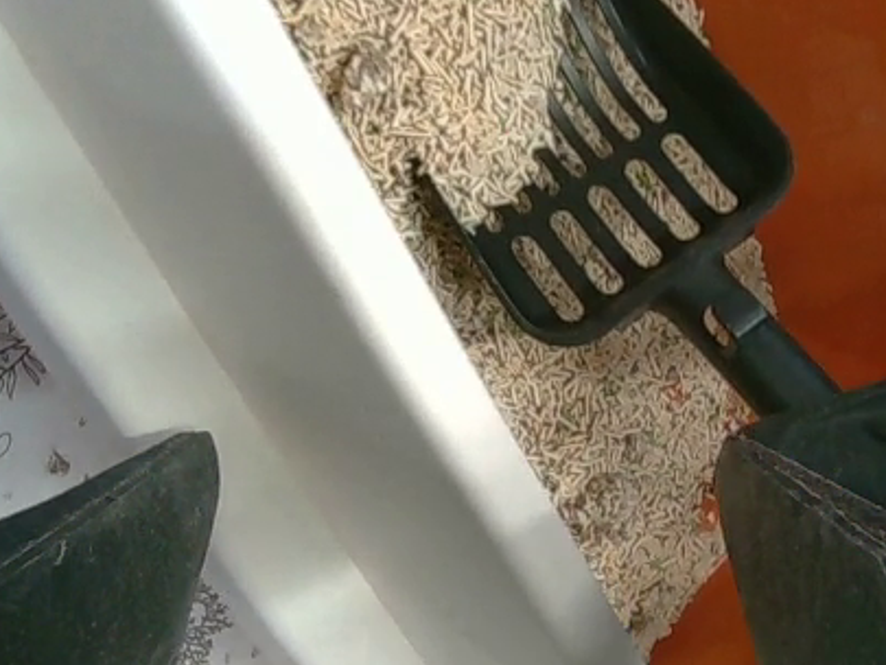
If someone slid the handle farther out on the gripper's same side, would it move left or right as seen by the camera?
=> right
Want the handle closer to the image centre? Push it from which side, left or right?
=> right
